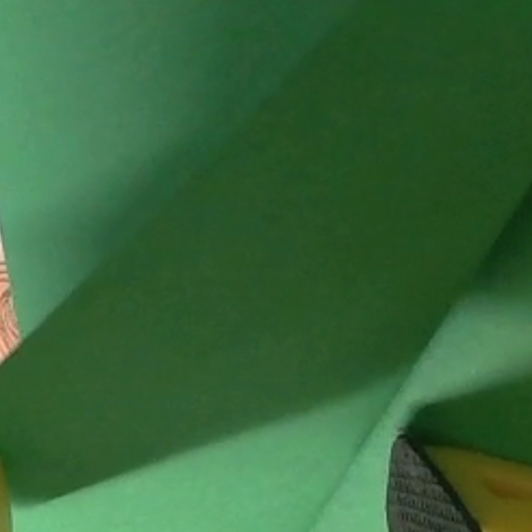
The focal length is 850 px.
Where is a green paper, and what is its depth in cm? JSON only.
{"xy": [179, 420], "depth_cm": 8.9}
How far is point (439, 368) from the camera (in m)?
0.085
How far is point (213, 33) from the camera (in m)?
0.087
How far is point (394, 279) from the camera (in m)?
0.077
